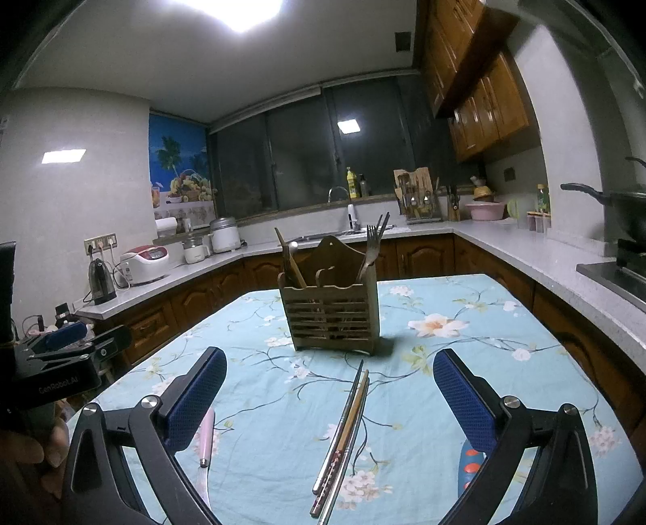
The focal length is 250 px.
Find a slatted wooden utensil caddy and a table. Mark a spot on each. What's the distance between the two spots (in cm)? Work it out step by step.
Slatted wooden utensil caddy: pixel (333, 319), depth ≈ 40.3 cm
Table: pixel (504, 322), depth ≈ 37.5 cm
Difference across the image ≈ 32.3 cm
Depth difference = 40.3 − 37.5 = 2.8 cm
Total distance = √(difference across the image² + depth difference²) = √(32.3² + 2.8²) = 32.4 cm
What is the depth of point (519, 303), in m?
0.422
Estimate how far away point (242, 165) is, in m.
2.380
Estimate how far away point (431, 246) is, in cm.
144.4
